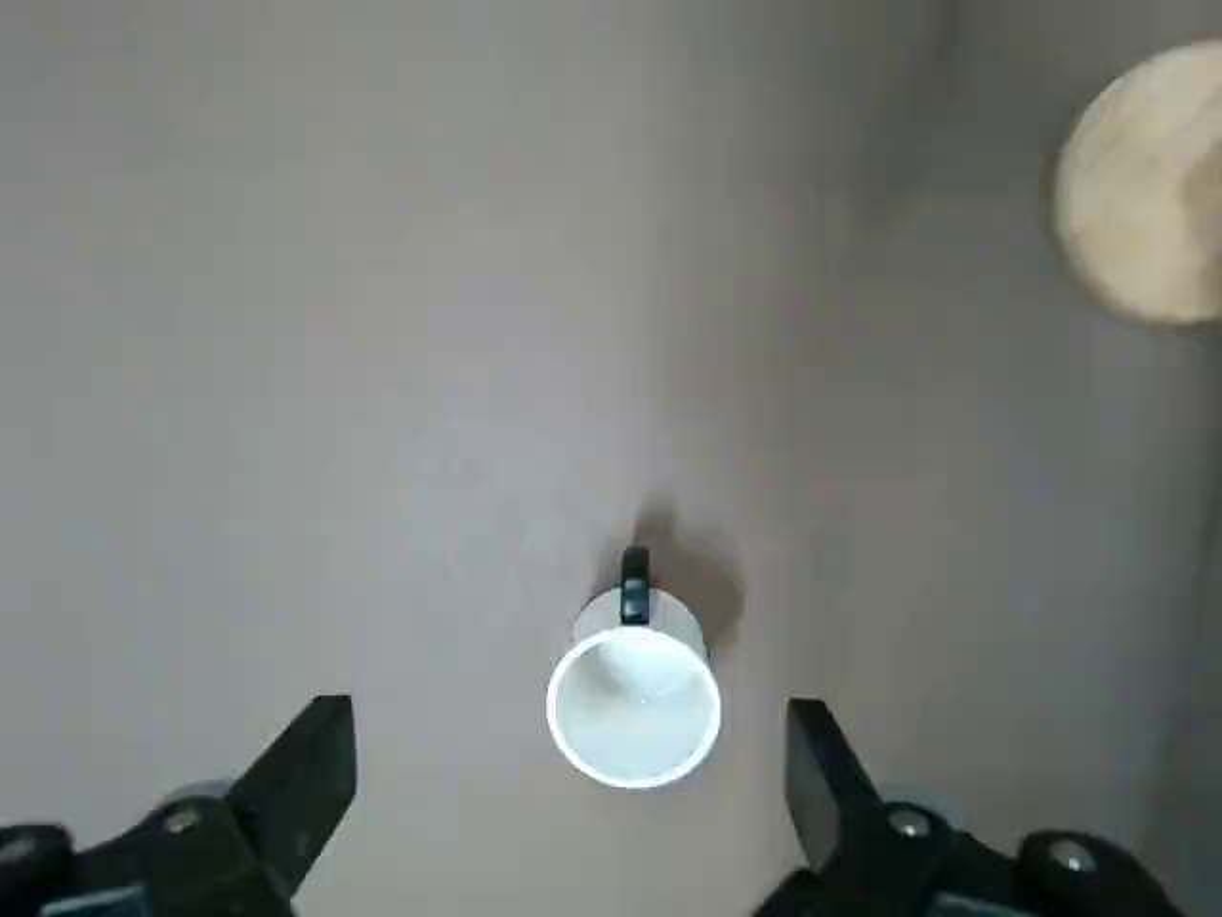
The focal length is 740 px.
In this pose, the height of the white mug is 0.085 m.
